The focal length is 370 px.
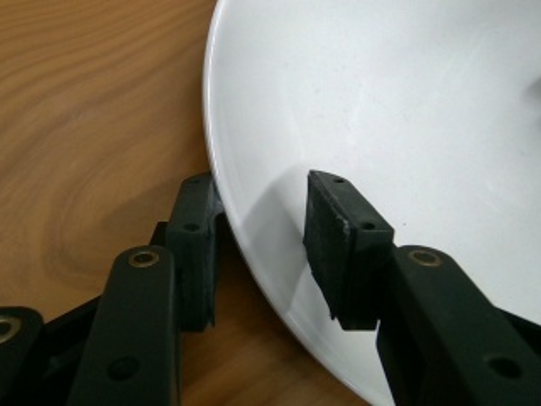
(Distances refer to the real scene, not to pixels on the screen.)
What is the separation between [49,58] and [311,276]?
0.339 ft

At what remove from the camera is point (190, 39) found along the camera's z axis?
0.414 feet

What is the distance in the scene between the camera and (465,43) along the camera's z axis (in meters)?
0.162

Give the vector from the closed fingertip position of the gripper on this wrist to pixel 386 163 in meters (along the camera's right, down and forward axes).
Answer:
(0.040, -0.016, 0.018)

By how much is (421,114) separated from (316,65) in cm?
4.8

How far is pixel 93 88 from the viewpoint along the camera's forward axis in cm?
11.0

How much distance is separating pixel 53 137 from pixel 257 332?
84 millimetres

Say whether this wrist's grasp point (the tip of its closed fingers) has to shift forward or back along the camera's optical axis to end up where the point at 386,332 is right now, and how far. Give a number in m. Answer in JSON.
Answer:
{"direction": "back", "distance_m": 0.038}

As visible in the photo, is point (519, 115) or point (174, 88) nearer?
point (174, 88)

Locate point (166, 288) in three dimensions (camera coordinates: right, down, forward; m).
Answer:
(-0.018, 0.015, 0.062)

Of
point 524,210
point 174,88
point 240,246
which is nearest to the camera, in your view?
point 240,246

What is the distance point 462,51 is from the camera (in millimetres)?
160

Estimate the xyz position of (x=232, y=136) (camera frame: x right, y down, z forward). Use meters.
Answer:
(-0.011, -0.019, 0.102)

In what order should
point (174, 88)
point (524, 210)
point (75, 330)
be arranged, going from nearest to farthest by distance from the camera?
point (75, 330) → point (174, 88) → point (524, 210)

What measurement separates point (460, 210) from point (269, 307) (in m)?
0.079

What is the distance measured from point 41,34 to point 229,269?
94 mm

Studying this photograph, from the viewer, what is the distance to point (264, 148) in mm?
107

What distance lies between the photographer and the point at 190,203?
85 millimetres

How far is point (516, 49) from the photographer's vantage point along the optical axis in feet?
0.570

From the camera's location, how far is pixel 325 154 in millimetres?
120

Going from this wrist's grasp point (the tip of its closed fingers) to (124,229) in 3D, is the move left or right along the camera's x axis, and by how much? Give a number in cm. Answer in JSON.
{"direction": "left", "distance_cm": 4.3}

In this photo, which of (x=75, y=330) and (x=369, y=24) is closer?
(x=75, y=330)

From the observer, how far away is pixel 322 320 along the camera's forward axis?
0.100 m

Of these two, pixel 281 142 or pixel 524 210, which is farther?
pixel 524 210

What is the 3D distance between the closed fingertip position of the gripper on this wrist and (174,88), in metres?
0.052

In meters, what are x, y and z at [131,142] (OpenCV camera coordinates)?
(-0.043, -0.019, 0.110)

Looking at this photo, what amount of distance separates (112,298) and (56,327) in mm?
12
